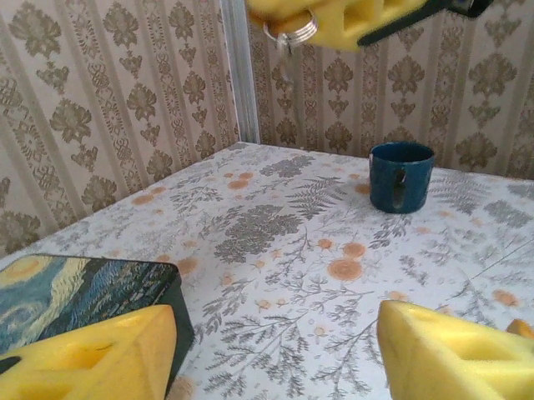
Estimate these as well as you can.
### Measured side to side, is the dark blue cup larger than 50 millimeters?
yes

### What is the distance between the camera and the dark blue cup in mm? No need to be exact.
about 434 millimeters

